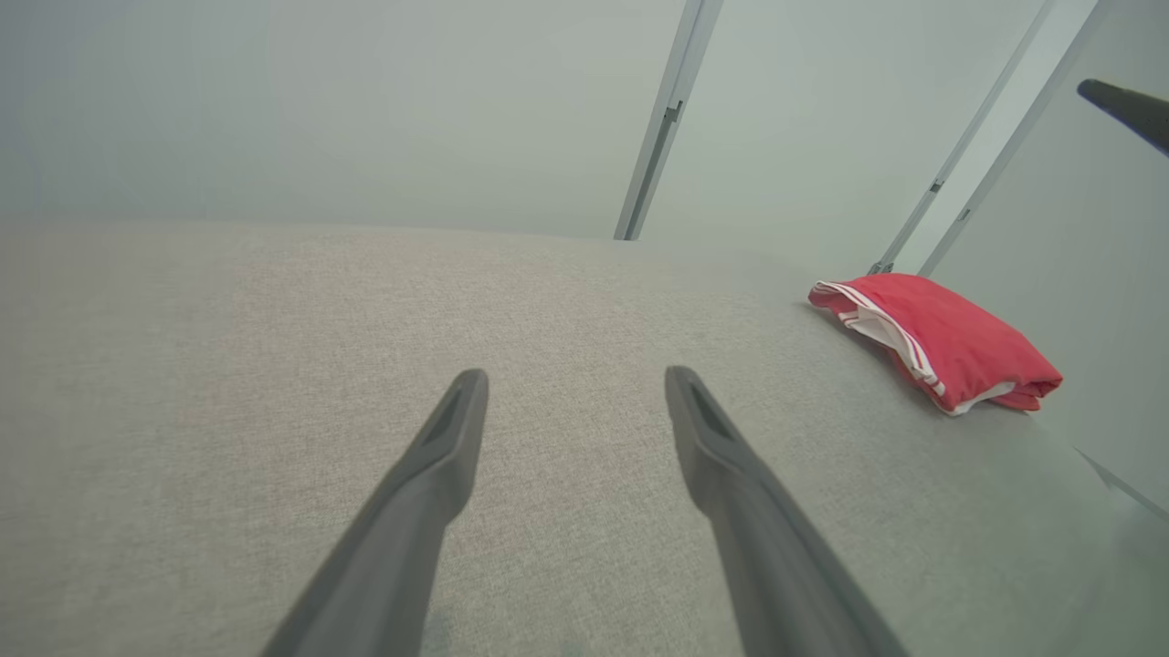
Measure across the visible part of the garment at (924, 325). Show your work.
Actual size ≈ 20.0 cm
Edge pixels: (864, 276), (1030, 411)
Apparent size = √((1030 − 864)² + (411 − 276)²) = 214 px
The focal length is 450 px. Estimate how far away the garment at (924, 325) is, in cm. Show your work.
Distance = focal length × actual size / apparent size = 450 × 20.0 / 214 = 42.1 cm
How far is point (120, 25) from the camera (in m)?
0.405
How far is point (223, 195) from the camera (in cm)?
54.7
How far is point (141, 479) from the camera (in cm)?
15.9
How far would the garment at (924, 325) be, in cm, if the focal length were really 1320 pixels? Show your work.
Distance = focal length × actual size / apparent size = 1320 × 20.0 / 214 = 123.4 cm
